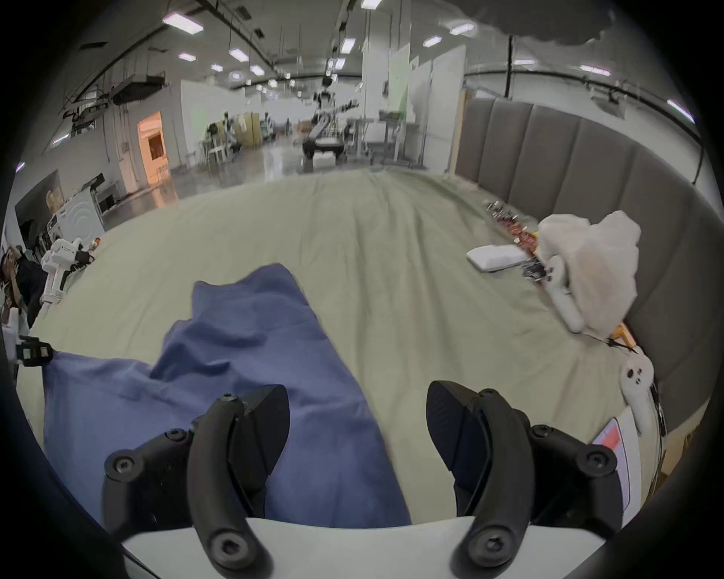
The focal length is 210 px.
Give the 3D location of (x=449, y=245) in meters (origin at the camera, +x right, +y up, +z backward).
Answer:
(0.147, 0.075, -0.338)

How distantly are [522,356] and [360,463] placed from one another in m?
0.20

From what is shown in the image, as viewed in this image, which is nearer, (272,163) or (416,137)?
(416,137)

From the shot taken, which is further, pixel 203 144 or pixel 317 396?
pixel 203 144

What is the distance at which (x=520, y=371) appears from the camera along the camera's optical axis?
0.585 ft

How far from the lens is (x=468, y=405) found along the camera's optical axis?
0.07 meters

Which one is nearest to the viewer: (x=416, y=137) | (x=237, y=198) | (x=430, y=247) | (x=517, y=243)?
(x=430, y=247)

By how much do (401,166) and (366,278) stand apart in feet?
10.85

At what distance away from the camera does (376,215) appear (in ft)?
1.35

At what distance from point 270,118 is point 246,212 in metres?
6.65

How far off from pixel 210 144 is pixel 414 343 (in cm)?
664.8

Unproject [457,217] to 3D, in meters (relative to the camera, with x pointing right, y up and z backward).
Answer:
(0.207, 0.157, -0.418)

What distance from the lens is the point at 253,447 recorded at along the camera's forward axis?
6.2cm

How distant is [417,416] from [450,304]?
14.0 centimetres

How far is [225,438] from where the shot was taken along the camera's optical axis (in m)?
0.05

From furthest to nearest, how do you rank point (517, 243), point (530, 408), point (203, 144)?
point (203, 144) → point (517, 243) → point (530, 408)

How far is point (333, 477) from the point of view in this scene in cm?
11.2

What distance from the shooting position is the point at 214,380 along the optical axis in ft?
0.53

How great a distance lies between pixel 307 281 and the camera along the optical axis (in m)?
0.27

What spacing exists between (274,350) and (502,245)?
1.287 feet

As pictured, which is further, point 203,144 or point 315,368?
point 203,144

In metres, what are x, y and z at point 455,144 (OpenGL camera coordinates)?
(0.377, 0.587, -0.685)

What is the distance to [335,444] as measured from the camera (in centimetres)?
13.0
